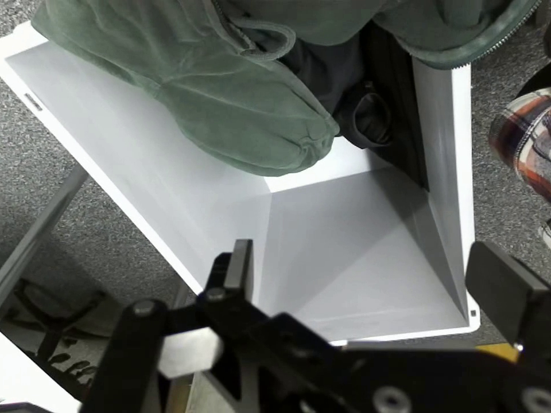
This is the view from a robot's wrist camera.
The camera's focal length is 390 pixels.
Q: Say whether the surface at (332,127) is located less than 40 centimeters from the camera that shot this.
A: No.
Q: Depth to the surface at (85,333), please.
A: 212.2 centimeters.
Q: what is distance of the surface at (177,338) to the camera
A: 10.5 centimeters.
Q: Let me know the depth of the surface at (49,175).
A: 145.3 centimeters.
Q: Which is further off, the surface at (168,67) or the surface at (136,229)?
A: The surface at (136,229).
